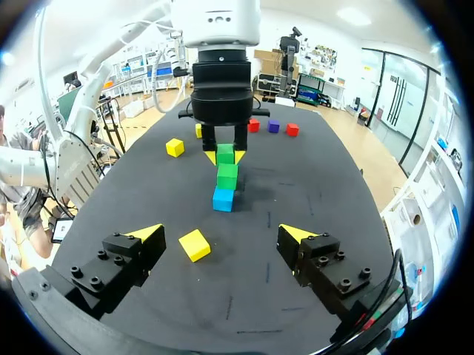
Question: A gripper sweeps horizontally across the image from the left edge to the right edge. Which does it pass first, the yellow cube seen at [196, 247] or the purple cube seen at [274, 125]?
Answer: The yellow cube.

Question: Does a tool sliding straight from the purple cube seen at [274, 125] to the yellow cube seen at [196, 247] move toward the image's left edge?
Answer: Yes.

